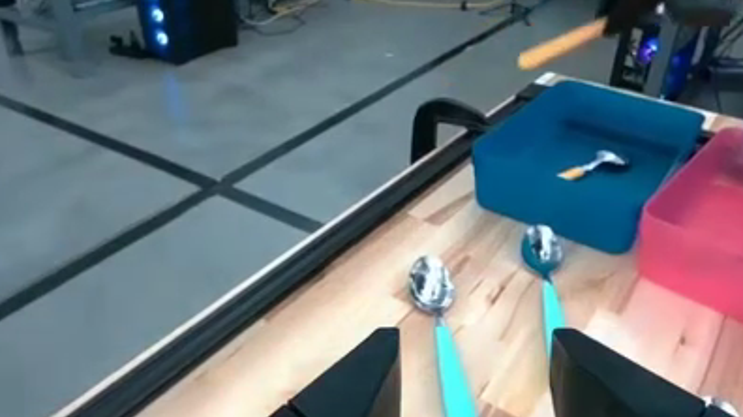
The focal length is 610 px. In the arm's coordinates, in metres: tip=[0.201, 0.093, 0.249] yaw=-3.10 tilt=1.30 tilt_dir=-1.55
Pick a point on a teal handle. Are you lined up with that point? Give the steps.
Teal handle: pixel (454, 384)
Where the gripper would land if it went straight down: below the image
Error right in the image ≈ 0.026 m
Error up in the image ≈ 0.219 m
Image right, in the arm's axes = (cos(yaw), sin(yaw)) = (cos(-3.10), sin(-3.10)) = (-0.999, -0.042)
Image up, in the arm's axes = (-sin(yaw), cos(yaw)) = (0.042, -0.999)
Move = error right · image right + error up · image up = 0.026 · (-0.999, -0.042) + 0.219 · (0.042, -0.999) = (-0.017, -0.220) m
Goal = tip + move = (0.201, 0.093) + (-0.017, -0.220) = (0.184, -0.127) m
Distance to move = √((-0.017)² + (-0.220)²) = 0.221 m
Lined up (within 0.02 m)? 0.221 ≥ 0.02, so no
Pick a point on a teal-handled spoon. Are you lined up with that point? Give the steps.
Teal-handled spoon: pixel (434, 292)
Where the gripper would land if it went straight down: below the image
Error right in the image ≈ 0.013 m
Error up in the image ≈ 0.320 m
Image right, in the arm's axes = (cos(yaw), sin(yaw)) = (cos(-3.10), sin(-3.10)) = (-0.999, -0.042)
Image up, in the arm's axes = (-sin(yaw), cos(yaw)) = (0.042, -0.999)
Move = error right · image right + error up · image up = 0.013 · (-0.999, -0.042) + 0.320 · (0.042, -0.999) = (0.000, -0.320) m
Goal = tip + move = (0.201, 0.093) + (0.000, -0.320) = (0.201, -0.227) m
Distance to move = √(0.000² + (-0.320)²) = 0.320 m
Lined up (within 0.02 m)? 0.320 ≥ 0.02, so no
